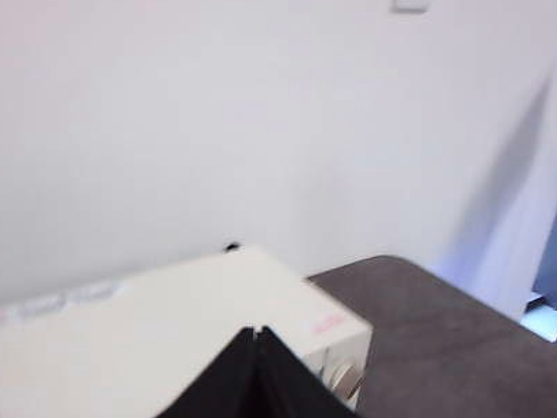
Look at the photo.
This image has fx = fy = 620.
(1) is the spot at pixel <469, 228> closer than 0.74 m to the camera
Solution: No.
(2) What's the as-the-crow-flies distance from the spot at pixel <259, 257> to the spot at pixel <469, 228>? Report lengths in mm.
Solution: The distance of the spot at pixel <259, 257> from the spot at pixel <469, 228> is about 835 mm.
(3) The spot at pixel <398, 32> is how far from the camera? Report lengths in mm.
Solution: The estimated depth of the spot at pixel <398, 32> from the camera is 1037 mm.
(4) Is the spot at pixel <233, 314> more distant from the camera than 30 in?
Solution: No.
